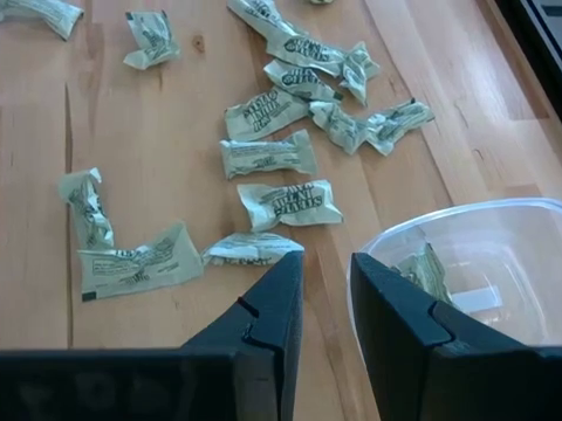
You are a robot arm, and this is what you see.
The point at (x=493, y=77) is how far from the camera?
(a) 0.443 metres
(b) 0.301 metres
(c) 0.652 metres
(d) 0.205 metres
b
distance from camera to the point at (x=474, y=46)?
(a) 0.180 metres
(b) 0.312 metres
(c) 0.104 metres
b
If I'm looking through this camera, how far away is the point at (x=146, y=193)?
(a) 0.427 metres
(b) 0.218 metres
b
Does the point at (x=234, y=53) appear closer to the camera than the point at (x=41, y=312) in this picture?
(a) No
(b) Yes
a
Work out how far the point at (x=187, y=159) is from the camera's viewpoint.
(a) 0.230 metres
(b) 0.117 metres
a
Taking depth into account, what's the distance between the point at (x=187, y=159) and the point at (x=234, y=53)?
(a) 0.064 metres
(b) 0.044 metres
(c) 0.091 metres
(d) 0.031 metres
c
Camera-to-point at (x=213, y=223) range?
(a) 0.095 metres
(b) 0.217 metres
(c) 0.143 metres
(d) 0.063 metres
b
